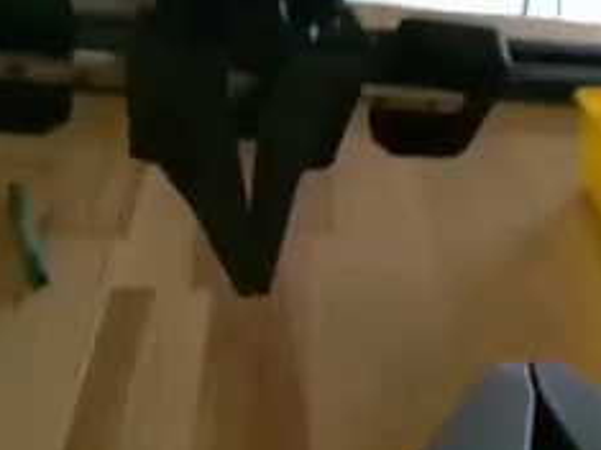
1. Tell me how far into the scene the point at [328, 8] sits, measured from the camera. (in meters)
0.294 m
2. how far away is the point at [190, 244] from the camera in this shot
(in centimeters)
42.3 cm
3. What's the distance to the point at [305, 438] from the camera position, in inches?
12.5 in
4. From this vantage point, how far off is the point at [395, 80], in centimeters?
30.3 cm
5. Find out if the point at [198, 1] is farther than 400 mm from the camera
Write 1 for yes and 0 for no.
0
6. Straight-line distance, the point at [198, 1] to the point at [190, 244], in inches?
6.3 in
